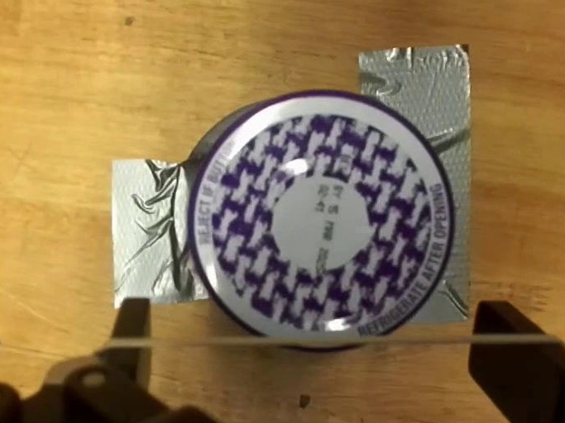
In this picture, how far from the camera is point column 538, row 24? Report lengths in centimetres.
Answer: Around 29.2 centimetres.
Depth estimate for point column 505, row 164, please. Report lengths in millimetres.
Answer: Around 293 millimetres.
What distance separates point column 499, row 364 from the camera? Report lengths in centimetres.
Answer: Around 15.3 centimetres.
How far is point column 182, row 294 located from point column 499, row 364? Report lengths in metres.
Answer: Around 0.164 metres.
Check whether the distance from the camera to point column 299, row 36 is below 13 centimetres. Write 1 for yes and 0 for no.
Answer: 0
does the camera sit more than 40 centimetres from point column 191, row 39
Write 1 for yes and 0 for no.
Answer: 0
